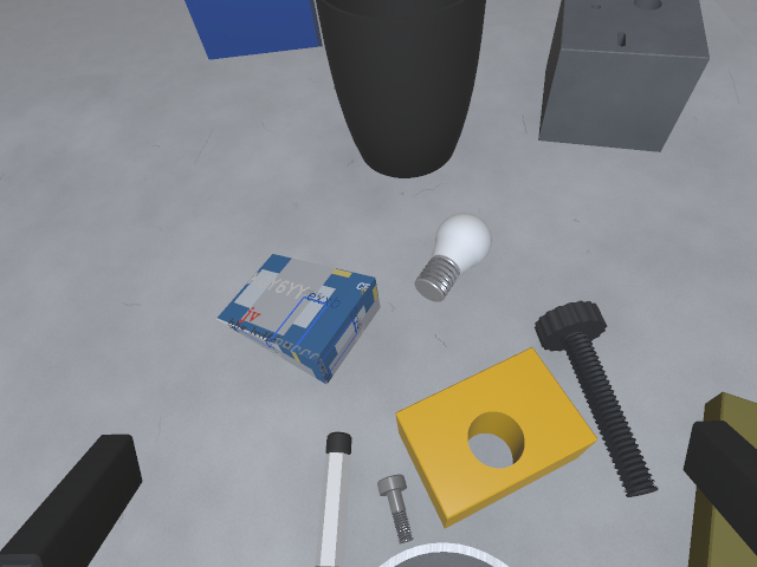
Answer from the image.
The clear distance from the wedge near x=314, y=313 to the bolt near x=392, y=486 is 0.051 metres.
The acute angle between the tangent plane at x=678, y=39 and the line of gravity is 90 deg.
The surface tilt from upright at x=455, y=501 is 90 deg.
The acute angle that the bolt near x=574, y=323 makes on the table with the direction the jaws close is 81 deg.
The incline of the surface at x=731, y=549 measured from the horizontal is 0 deg.
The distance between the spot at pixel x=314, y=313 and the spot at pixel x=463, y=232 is 0.081 metres.
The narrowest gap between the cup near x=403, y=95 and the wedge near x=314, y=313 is 0.077 metres.
